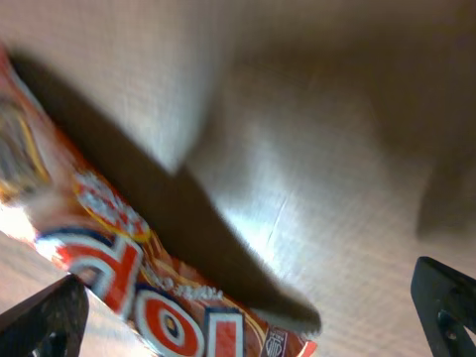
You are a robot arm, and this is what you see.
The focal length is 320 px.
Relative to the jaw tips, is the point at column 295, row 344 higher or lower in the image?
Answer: The point at column 295, row 344 is lower in the image.
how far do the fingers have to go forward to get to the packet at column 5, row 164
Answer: That'd be 2.5cm.
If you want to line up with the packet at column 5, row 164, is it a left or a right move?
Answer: Should be left.
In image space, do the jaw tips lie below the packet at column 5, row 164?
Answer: Yes.
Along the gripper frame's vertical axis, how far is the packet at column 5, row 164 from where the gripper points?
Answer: It's 3.1cm up.
